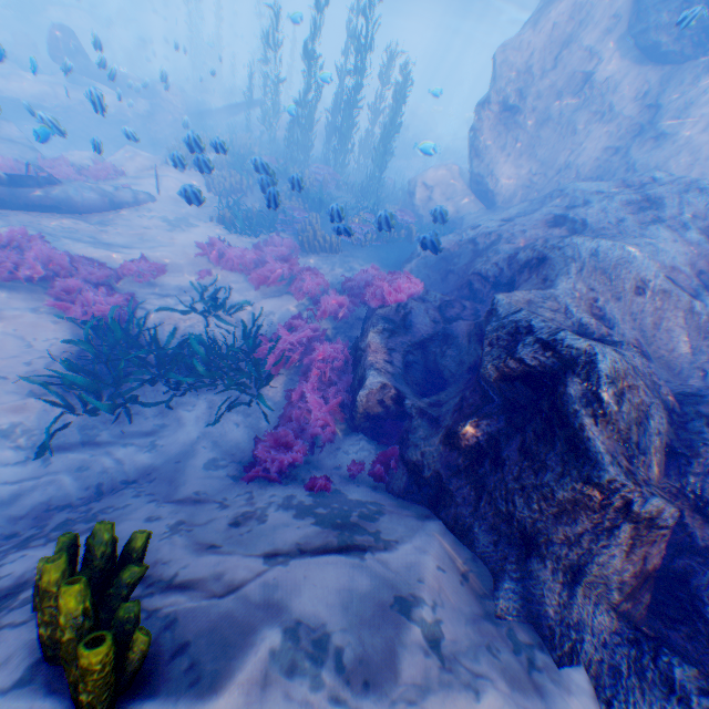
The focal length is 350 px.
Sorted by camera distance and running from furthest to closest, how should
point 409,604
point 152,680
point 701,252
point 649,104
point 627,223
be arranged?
1. point 649,104
2. point 627,223
3. point 701,252
4. point 409,604
5. point 152,680

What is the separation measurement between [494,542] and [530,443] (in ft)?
3.79

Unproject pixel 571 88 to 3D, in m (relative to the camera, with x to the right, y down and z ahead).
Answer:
(7.95, -9.78, 13.02)

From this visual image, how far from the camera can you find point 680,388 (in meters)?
4.90

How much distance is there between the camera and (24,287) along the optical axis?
7719 millimetres

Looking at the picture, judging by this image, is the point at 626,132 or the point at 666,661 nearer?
the point at 666,661

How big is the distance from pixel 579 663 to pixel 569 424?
1966 millimetres

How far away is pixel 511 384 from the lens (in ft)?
14.5

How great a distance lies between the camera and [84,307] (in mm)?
7500

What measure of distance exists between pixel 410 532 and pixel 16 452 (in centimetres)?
578

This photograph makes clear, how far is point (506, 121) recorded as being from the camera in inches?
551

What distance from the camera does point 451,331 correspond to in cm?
764

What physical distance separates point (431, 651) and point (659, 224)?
1001 cm

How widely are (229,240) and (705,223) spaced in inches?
518

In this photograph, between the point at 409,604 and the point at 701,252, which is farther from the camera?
the point at 701,252

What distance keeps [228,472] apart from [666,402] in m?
6.19

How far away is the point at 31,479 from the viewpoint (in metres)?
5.03

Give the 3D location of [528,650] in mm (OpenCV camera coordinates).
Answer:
(1423, 2416, 2891)

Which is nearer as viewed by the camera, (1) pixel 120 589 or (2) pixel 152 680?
(2) pixel 152 680

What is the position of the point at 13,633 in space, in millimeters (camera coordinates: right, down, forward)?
(-2170, 1774, 2258)

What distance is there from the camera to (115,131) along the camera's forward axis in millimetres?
21594

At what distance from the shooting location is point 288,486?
16.8 feet

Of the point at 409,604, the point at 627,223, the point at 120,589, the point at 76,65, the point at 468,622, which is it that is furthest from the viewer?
the point at 76,65
